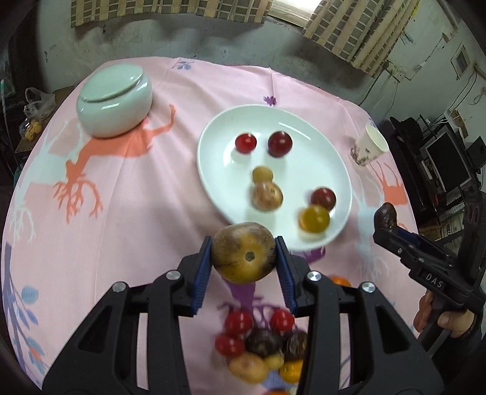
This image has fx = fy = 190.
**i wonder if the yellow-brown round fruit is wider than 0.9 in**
yes

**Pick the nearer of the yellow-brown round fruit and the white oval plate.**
yellow-brown round fruit

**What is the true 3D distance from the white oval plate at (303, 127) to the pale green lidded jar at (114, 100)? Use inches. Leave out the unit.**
13.0

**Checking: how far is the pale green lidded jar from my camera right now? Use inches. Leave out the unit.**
7.5

